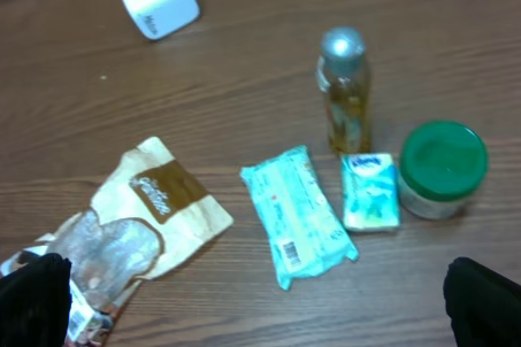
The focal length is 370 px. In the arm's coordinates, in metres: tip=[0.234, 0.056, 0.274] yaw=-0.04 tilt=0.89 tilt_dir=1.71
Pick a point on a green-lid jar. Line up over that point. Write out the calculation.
Green-lid jar: at (443, 164)
Going straight down, the gripper lands at: (332, 304)
Gap right in the picture ≈ 0.099 m
Gap up in the picture ≈ 0.100 m
Picture right, in the arm's axes = (cos(yaw), sin(yaw)) = (cos(-0.04), sin(-0.04)) = (0.999, -0.040)
Picture up, in the arm's axes = (-sin(yaw), cos(yaw)) = (0.040, 0.999)
Move = gap right × picture right + gap up × picture up = 0.099 × (0.999, -0.040) + 0.100 × (0.040, 0.999) = (0.103, 0.096) m
New position = tip + move = (0.234, 0.056) + (0.103, 0.096) = (0.337, 0.152) m
Distance to move = √(0.103² + 0.096²) = 0.141 m
Lined up before the move (within 0.02 m)? 0.141 ≥ 0.02, so no
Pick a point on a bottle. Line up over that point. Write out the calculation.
Bottle: at (343, 69)
Going straight down, the gripper lands at: (332, 304)
Gap right in the picture ≈ 0.027 m
Gap up in the picture ≈ 0.159 m
Picture right, in the arm's axes = (cos(yaw), sin(yaw)) = (cos(-0.04), sin(-0.04)) = (0.999, -0.040)
Picture up, in the arm's axes = (-sin(yaw), cos(yaw)) = (0.040, 0.999)
Move = gap right × picture right + gap up × picture up = 0.027 × (0.999, -0.040) + 0.159 × (0.040, 0.999) = (0.033, 0.158) m
New position = tip + move = (0.234, 0.056) + (0.033, 0.158) = (0.267, 0.214) m
Distance to move = √(0.033² + 0.158²) = 0.161 m
Lined up before the move (within 0.02 m)? 0.161 ≥ 0.02, so no
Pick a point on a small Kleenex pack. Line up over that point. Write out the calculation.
Small Kleenex pack: at (312, 245)
Going straight down, the gripper lands at: (332, 304)
Gap right in the picture ≈ -0.014 m
Gap up in the picture ≈ 0.050 m
Picture right, in the arm's axes = (cos(yaw), sin(yaw)) = (cos(-0.04), sin(-0.04)) = (0.999, -0.040)
Picture up, in the arm's axes = (-sin(yaw), cos(yaw)) = (0.040, 0.999)
Move = gap right × picture right + gap up × picture up = -0.014 × (0.999, -0.040) + 0.050 × (0.040, 0.999) = (-0.012, 0.051) m
New position = tip + move = (0.234, 0.056) + (-0.012, 0.051) = (0.222, 0.107) m
Distance to move = √((-0.012)² + 0.051²) = 0.052 m
Lined up before the move (within 0.02 m)? 0.052 ≥ 0.02, so no
